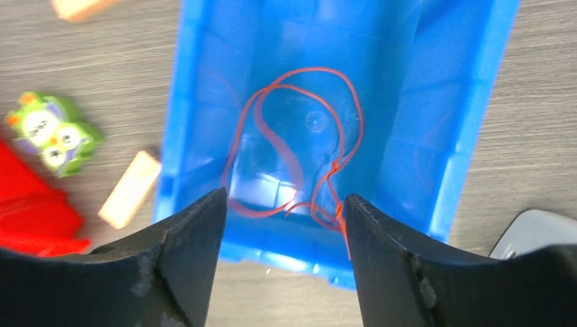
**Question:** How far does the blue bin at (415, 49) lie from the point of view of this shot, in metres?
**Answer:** Approximately 0.223 metres.

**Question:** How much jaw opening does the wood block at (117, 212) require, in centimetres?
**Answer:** Approximately 2.8 centimetres.

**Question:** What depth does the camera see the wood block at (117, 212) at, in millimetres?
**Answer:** Approximately 267 millimetres.

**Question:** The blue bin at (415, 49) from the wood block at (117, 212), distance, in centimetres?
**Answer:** Approximately 28.9 centimetres.

